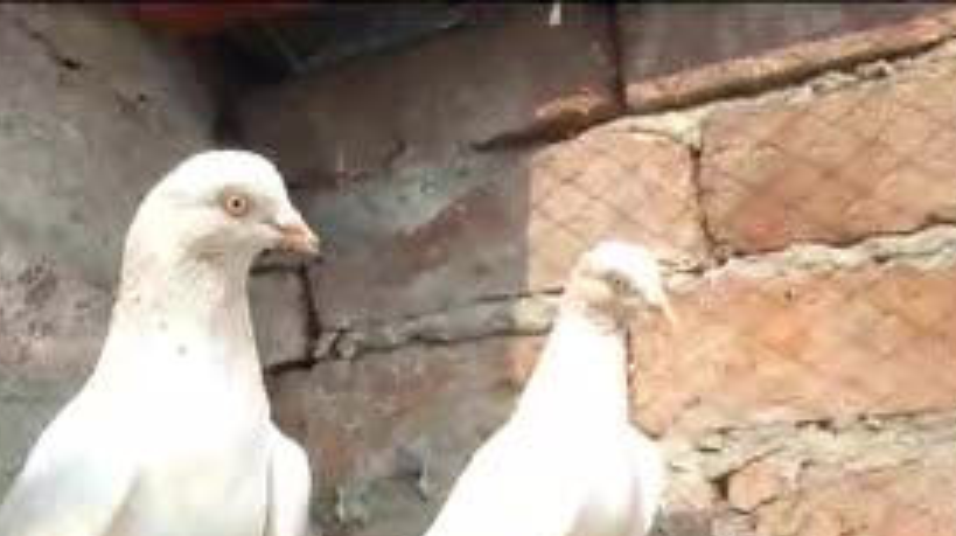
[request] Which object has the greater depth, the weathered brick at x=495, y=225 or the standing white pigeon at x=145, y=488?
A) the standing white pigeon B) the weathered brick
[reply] B)
